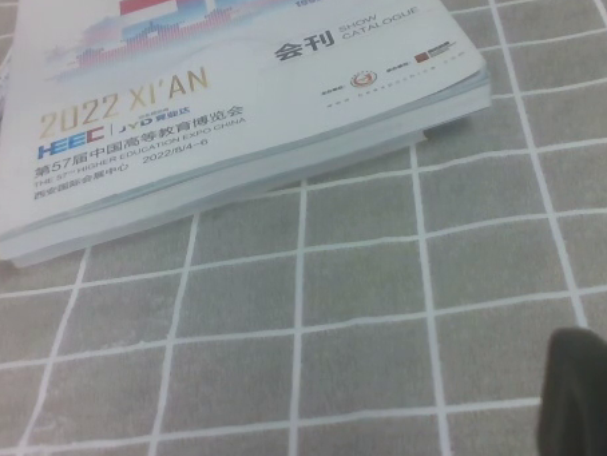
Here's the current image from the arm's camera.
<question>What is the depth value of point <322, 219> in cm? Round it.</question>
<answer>approx. 33cm</answer>
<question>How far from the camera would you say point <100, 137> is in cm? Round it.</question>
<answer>approx. 36cm</answer>
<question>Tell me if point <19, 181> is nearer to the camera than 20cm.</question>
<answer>no</answer>
